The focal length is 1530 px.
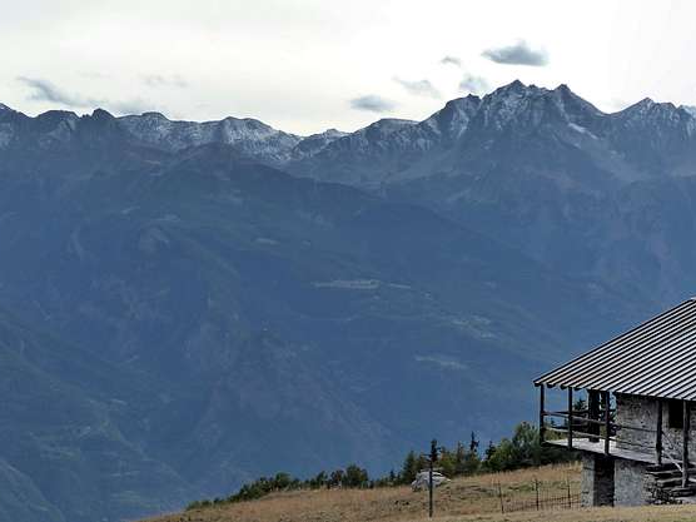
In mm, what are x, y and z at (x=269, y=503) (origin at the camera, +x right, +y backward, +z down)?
(-3674, -72319, 11434)

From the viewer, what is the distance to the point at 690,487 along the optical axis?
45.7m

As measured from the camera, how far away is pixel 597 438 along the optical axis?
51594mm

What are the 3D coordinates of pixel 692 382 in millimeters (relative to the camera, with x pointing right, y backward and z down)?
(10456, -45993, 3684)

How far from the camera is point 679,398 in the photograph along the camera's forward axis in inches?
1779

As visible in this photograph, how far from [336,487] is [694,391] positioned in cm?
3725

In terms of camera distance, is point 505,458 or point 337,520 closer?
point 337,520

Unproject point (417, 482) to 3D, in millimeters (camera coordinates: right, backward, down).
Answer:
(3171, -69741, 10106)

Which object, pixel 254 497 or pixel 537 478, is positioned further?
pixel 254 497

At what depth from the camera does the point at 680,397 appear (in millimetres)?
45206

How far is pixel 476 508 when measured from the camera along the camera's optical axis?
185 ft

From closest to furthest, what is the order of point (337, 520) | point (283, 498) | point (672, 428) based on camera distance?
point (672, 428) < point (337, 520) < point (283, 498)

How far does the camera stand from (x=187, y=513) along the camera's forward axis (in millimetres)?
71623

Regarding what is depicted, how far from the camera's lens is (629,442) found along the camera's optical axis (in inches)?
1938

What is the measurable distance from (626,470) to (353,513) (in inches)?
655

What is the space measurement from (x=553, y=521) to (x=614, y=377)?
1195 cm

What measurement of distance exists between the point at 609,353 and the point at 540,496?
10355mm

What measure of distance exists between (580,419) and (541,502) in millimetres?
7671

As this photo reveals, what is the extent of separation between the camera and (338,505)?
220 ft

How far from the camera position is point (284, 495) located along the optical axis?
257ft

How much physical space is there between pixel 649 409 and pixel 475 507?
444 inches

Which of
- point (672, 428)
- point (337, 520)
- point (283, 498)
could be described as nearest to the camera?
point (672, 428)

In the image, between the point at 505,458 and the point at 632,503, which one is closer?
the point at 632,503
